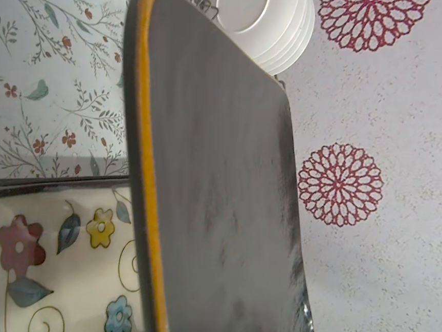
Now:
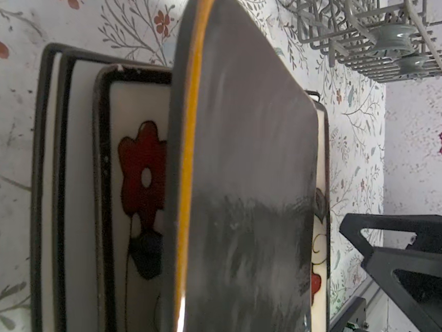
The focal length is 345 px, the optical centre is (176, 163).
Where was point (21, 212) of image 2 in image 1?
out of view
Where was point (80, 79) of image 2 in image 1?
out of view
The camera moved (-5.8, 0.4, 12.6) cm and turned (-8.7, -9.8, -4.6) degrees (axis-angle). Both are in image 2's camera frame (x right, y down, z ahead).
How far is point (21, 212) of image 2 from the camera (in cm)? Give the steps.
In image 1: out of view, so can't triangulate
Depth ≈ 13.8 cm
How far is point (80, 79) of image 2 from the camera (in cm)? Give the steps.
In image 1: out of view, so can't triangulate
Depth ≈ 11.5 cm
